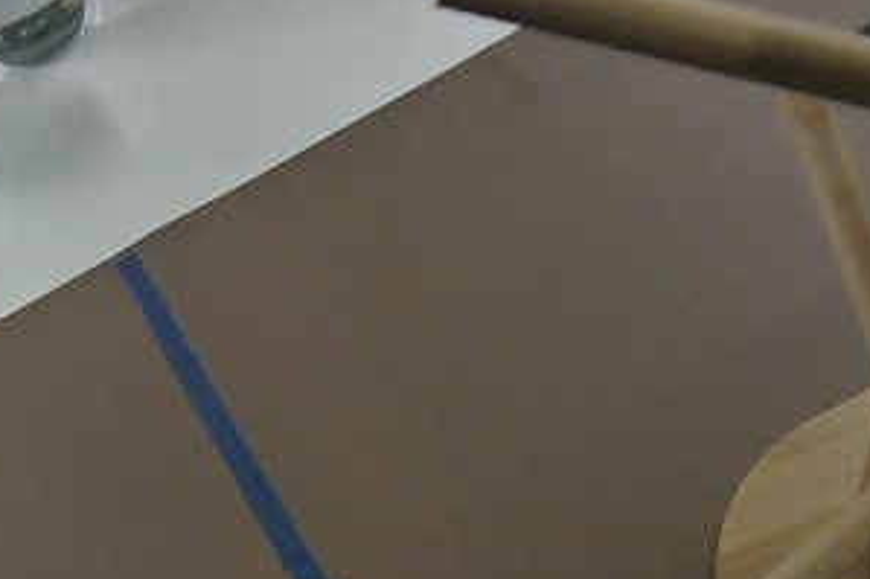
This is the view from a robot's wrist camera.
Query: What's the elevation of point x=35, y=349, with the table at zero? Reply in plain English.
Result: Its height is 0 mm.
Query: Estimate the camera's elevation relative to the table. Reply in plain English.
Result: The camera is at 411 mm.
